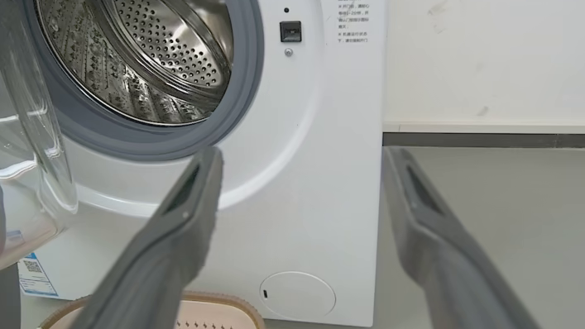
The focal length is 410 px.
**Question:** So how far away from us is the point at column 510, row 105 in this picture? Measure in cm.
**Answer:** 102.2 cm

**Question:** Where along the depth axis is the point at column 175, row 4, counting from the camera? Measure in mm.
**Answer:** 797 mm

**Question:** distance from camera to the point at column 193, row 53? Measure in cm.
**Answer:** 84.5 cm

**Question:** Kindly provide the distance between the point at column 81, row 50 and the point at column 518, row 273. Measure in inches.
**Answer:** 35.1 in

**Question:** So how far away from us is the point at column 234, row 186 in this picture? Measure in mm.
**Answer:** 541 mm

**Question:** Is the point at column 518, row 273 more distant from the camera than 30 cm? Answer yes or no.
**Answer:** yes

